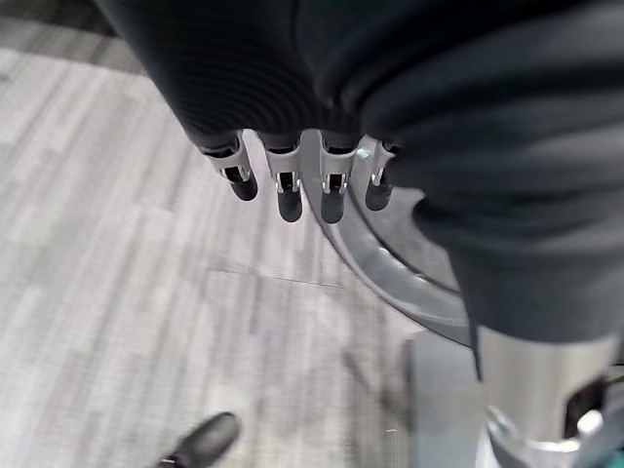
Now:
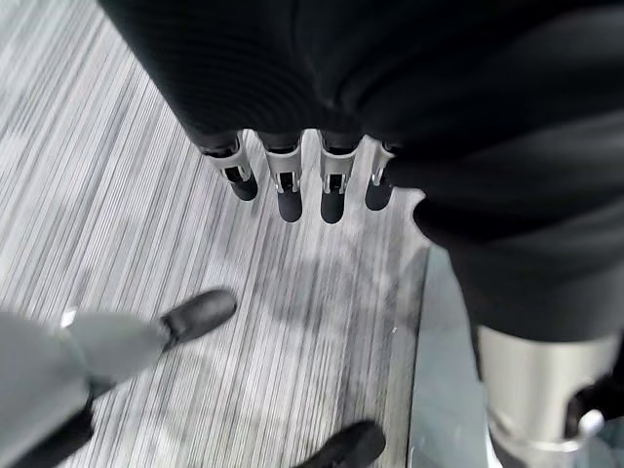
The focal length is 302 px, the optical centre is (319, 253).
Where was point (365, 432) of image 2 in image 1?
out of view
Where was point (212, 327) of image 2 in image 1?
[219, 457]
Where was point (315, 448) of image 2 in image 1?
out of view
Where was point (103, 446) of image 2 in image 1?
out of view
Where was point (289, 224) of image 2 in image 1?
[283, 339]
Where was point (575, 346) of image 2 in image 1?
on the gripper
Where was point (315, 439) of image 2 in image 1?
out of view
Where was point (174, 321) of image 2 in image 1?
[183, 457]
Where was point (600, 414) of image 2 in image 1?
on the gripper
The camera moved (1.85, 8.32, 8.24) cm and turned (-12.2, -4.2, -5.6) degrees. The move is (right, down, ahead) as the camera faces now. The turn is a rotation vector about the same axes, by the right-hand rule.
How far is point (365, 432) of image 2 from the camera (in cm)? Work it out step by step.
Same point in image 1: out of view, so can't triangulate
Estimated depth ≈ 47.1 cm
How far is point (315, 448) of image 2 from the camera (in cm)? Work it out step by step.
Same point in image 1: out of view, so can't triangulate
Estimated depth ≈ 47.5 cm
